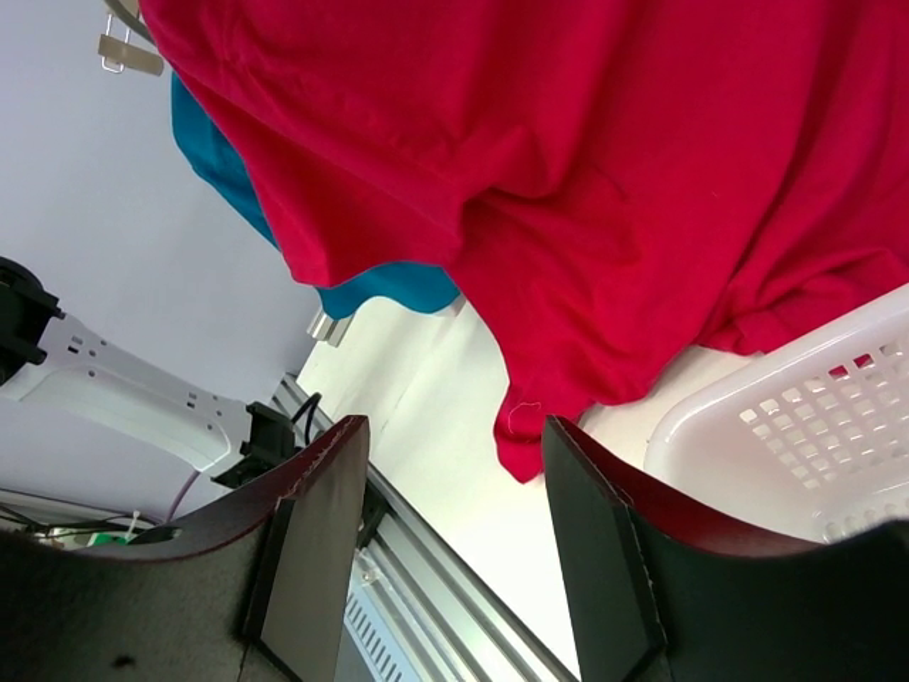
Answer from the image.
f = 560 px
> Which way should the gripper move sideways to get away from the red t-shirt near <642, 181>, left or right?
Left.
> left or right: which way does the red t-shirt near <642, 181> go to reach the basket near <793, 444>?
Right.
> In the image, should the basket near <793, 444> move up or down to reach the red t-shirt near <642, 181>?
Up.
